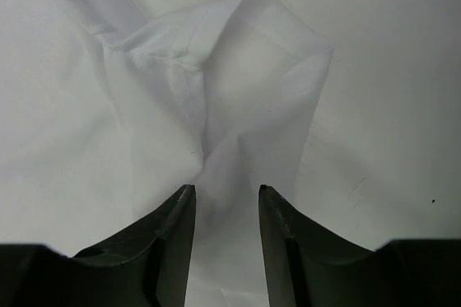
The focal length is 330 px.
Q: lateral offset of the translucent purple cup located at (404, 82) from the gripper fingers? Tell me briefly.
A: I can't tell, because I don't see any translucent purple cup.
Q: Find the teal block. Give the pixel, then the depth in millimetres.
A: This image doesn't seem to have a teal block in it.
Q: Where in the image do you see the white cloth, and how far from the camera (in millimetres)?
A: (213, 74), 169mm
